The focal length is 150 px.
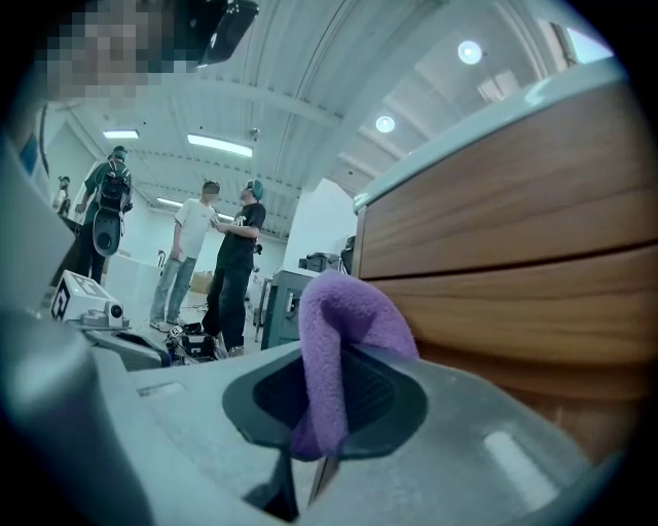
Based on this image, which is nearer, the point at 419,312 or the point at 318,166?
the point at 419,312

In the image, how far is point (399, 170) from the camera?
0.110 metres

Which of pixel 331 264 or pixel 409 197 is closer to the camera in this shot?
pixel 409 197

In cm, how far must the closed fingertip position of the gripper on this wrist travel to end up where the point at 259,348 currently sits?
182.2

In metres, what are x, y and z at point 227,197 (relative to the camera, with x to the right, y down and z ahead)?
(-3.122, -1.986, 4.003)

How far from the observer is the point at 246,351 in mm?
1329

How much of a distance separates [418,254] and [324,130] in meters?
2.768

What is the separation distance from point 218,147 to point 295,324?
2925 mm

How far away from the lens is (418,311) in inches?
3.07

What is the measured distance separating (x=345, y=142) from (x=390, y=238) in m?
2.452

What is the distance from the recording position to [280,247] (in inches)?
227.47

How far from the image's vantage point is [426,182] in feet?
0.287

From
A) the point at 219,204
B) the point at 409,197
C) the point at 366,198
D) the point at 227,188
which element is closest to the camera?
the point at 409,197

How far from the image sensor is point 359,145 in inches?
209.45

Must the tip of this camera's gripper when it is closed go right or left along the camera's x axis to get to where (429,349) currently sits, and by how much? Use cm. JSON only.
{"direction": "right", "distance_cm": 6.1}

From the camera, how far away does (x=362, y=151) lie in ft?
18.359

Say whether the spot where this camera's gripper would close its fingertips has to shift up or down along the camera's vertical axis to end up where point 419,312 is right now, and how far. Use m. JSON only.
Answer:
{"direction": "up", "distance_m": 0.026}

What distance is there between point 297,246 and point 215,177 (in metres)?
2.774

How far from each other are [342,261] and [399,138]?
5.989m

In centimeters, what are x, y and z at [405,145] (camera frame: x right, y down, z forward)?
(295.4, -468.2, 494.9)

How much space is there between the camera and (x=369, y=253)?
129 millimetres

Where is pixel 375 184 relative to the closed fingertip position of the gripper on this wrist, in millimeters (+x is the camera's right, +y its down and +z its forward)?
(49, -128, 29)

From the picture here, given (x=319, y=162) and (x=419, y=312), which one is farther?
(x=319, y=162)

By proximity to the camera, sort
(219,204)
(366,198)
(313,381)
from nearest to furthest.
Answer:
1. (313,381)
2. (366,198)
3. (219,204)

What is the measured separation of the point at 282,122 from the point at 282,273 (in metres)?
2.494

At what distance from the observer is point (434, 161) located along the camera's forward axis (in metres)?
0.082

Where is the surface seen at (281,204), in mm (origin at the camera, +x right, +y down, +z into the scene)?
(-1460, -1715, 4296)
